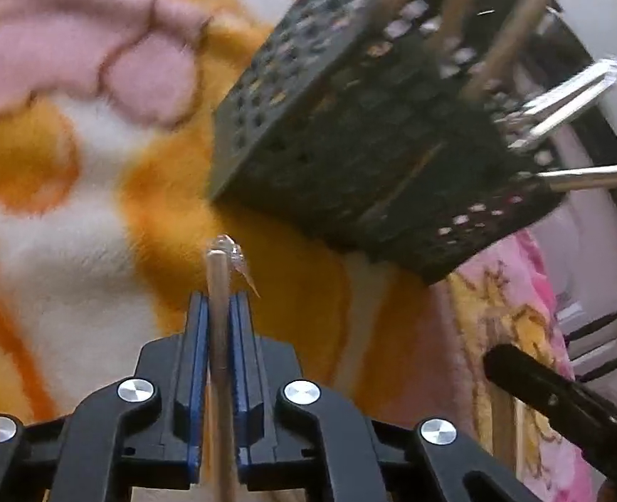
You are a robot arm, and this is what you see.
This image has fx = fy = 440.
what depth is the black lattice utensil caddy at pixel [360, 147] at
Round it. Estimated at 7 inches.
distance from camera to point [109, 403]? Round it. I'd estimate 3 inches.
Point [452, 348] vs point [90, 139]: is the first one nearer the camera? nope
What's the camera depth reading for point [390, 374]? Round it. About 9 inches from the camera.
